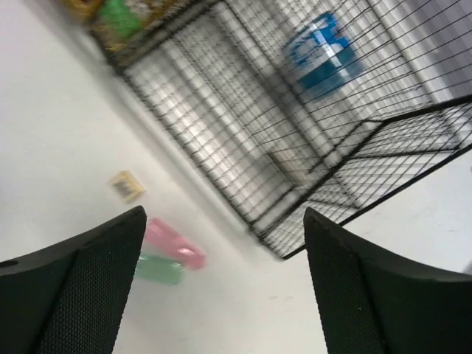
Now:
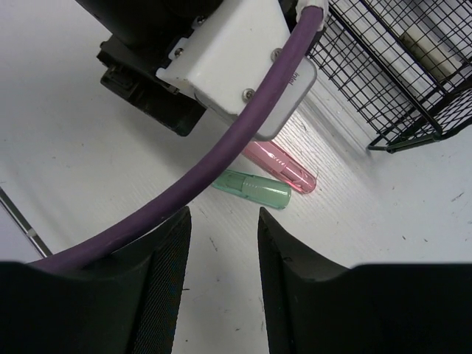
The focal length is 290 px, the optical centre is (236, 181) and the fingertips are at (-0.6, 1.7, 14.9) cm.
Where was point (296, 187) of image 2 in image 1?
[189, 265]
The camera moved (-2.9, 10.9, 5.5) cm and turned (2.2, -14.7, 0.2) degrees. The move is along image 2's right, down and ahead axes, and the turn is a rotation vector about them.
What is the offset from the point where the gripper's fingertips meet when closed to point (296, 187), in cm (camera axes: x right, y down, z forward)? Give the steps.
In image 1: (189, 265)
Lens distortion: small
Corrected for the turn = (189, 265) rotated by (-2.2, 14.7, -0.2) degrees = (264, 277)
Disparity in y = 277 - 187 = 90 px
Pixels from centre = 277 - 181 = 96 px
Depth = (focal length * move down - pixels from centre * move ahead) / disparity = (290 * 10.9 - 96 * 5.5) / 90 = (3161 - 528) / 90 = 2633 / 90 = 29.3 cm
Right of the camera = (x - centre x) * depth / focal length = (296 - 236) * 29.3 / 290 = 6.1 cm
Down from the camera = (y - centre y) * depth / focal length = (187 - 181) * 29.3 / 290 = 0.6 cm
Offset = (right, down, depth) - fingertips = (6.1, 0.6, 29.3) - (-0.6, 1.7, 14.9) = (6.7, -1.1, 14.4) cm
Is that point where the fingertips would close? no
